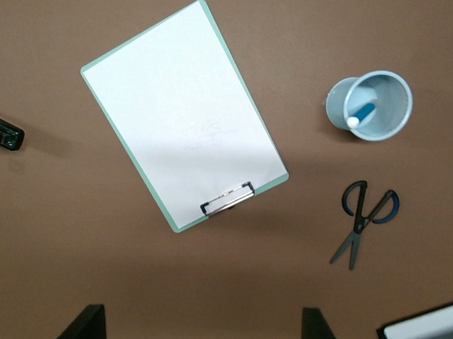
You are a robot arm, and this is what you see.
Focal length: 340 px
please estimate depth for the cup at (x=398, y=115)
45.8 centimeters

What two moves in the plane perpendicular to the gripper's axis would put the TCP in line with the cup at (x=398, y=115)?
right by 24.7 centimeters / up by 13.3 centimeters

